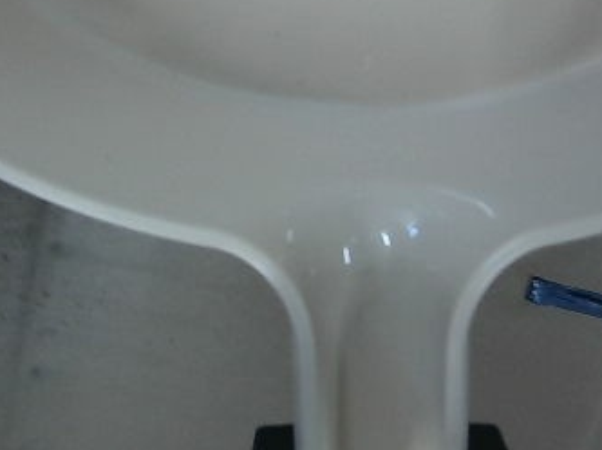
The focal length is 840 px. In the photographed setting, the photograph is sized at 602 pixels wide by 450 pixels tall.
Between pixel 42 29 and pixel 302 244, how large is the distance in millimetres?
88

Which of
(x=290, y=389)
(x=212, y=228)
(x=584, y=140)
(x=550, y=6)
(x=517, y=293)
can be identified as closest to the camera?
(x=212, y=228)

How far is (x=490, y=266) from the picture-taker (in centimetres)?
14.0

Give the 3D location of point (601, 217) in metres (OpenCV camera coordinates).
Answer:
(0.050, -0.001, 0.139)

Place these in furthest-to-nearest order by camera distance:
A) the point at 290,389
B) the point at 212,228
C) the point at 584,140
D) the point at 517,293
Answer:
1. the point at 290,389
2. the point at 517,293
3. the point at 584,140
4. the point at 212,228

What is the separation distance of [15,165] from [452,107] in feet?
0.33

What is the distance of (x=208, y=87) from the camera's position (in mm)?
195

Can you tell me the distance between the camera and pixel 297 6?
0.19 meters

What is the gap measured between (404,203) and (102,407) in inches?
10.18

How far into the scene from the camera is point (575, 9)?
186mm

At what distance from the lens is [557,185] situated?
0.496ft

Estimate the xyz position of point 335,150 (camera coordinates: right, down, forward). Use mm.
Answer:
(8, -16, 182)

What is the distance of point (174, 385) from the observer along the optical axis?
368mm

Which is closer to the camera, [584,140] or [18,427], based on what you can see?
[584,140]

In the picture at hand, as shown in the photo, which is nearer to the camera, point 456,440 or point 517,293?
point 456,440

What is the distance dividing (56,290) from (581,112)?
247mm

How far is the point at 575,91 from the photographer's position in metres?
0.19

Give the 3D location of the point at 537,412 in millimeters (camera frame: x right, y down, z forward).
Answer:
(101, 80, 359)

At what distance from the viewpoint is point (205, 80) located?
19.5 cm

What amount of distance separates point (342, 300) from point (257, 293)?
0.20 metres

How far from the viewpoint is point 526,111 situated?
0.18 m

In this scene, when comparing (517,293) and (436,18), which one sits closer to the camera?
(436,18)

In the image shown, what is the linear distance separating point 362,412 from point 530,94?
0.09 m
